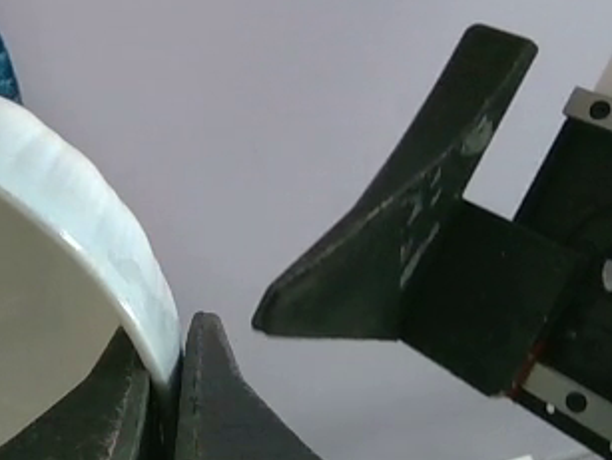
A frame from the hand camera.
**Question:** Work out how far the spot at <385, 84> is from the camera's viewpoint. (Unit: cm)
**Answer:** That's 65.9 cm.

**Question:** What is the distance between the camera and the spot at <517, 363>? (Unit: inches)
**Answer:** Close to 9.4 in.

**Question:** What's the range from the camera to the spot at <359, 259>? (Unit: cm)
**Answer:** Close to 21.8 cm.

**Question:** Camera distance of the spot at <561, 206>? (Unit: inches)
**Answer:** That's 10.0 in.

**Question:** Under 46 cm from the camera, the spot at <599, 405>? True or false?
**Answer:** True

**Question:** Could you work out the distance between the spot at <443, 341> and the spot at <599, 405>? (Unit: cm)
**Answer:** My estimate is 4.7 cm.

